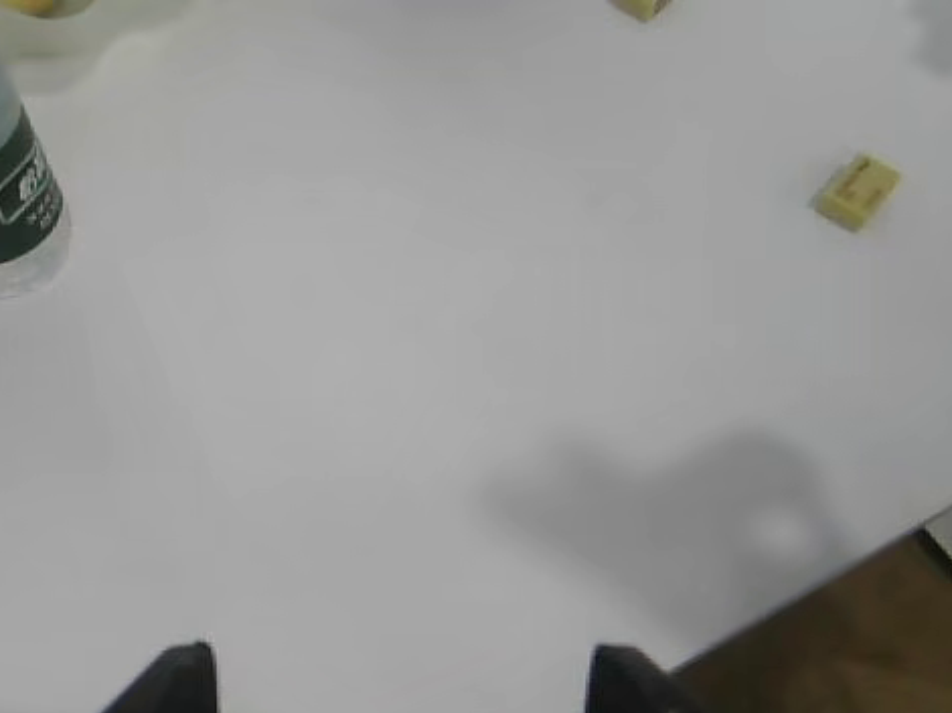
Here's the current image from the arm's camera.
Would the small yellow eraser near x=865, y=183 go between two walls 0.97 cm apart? No.
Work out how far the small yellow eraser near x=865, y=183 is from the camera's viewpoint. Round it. 17 in.
